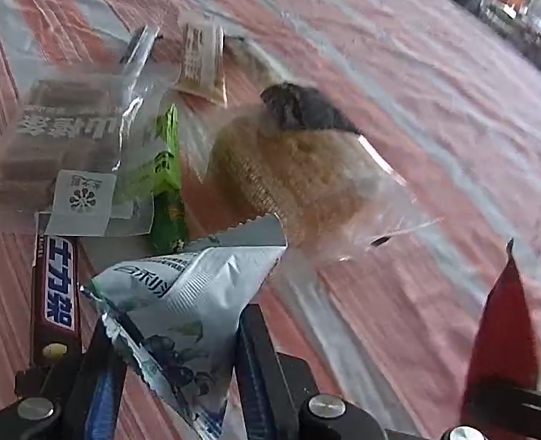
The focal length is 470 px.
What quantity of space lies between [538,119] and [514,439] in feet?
1.46

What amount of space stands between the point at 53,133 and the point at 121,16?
0.20 meters

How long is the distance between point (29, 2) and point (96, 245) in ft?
0.90

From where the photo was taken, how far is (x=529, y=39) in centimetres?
75.3

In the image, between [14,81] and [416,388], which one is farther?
[14,81]

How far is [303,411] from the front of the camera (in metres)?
0.08

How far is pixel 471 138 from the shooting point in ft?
1.32

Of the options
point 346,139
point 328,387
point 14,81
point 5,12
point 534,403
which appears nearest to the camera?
point 534,403

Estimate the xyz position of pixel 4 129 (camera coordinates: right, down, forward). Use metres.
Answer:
(-0.159, -0.055, 0.245)

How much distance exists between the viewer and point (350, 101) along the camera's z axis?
1.224 feet

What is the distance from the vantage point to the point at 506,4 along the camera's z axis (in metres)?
0.89

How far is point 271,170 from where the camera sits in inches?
8.62

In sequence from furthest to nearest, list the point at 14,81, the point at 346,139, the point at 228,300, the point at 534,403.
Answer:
1. the point at 14,81
2. the point at 346,139
3. the point at 534,403
4. the point at 228,300

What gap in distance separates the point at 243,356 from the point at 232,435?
0.322 ft

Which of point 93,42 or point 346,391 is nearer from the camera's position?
point 346,391

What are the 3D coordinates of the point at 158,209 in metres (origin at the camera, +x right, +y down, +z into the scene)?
(-0.050, -0.005, 0.208)

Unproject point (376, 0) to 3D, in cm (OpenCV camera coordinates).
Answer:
(15.4, -28.9, 56.9)

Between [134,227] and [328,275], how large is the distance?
0.365 ft

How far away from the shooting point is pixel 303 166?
22.4cm

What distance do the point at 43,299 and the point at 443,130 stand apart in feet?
1.15

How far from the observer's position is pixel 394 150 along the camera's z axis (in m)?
0.35

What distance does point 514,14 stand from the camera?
32.26 inches

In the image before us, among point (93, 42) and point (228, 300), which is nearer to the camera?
point (228, 300)
